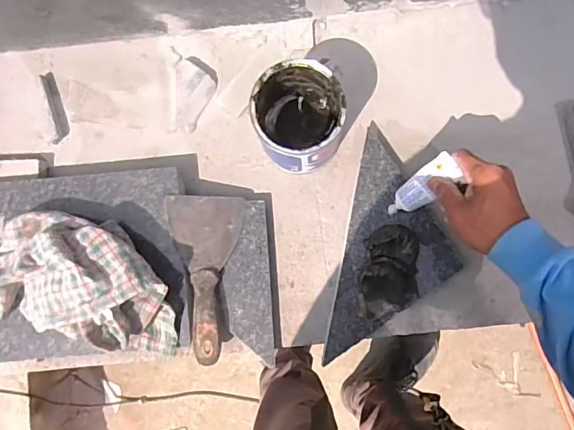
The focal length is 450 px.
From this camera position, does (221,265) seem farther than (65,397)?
No

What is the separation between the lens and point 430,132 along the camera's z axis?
1.929 feet

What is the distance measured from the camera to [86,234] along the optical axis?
1.673ft

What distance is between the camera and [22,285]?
530 mm

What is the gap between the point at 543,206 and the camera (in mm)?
575

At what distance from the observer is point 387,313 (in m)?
0.552

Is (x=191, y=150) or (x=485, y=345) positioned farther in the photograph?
(x=485, y=345)

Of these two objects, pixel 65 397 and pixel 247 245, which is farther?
pixel 65 397

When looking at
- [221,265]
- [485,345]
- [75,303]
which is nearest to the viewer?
[75,303]

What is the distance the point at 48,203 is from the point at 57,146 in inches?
3.50

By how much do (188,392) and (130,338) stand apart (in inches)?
33.71

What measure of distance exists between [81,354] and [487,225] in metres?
0.489

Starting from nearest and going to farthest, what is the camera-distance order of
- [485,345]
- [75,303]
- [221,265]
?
[75,303]
[221,265]
[485,345]

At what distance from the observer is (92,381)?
1313 mm

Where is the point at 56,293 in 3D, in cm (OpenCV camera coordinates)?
(-25.0, 8.5, 50.1)

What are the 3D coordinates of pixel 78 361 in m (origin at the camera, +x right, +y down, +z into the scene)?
(-0.266, 0.188, 0.589)

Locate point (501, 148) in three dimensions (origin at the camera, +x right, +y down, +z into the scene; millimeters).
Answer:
(277, -86, 576)

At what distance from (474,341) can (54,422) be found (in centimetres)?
115.8

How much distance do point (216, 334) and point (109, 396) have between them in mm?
962

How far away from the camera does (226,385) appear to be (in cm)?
128.9

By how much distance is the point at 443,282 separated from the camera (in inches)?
21.87

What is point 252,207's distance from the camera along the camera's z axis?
0.572 meters

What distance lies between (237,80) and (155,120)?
122mm
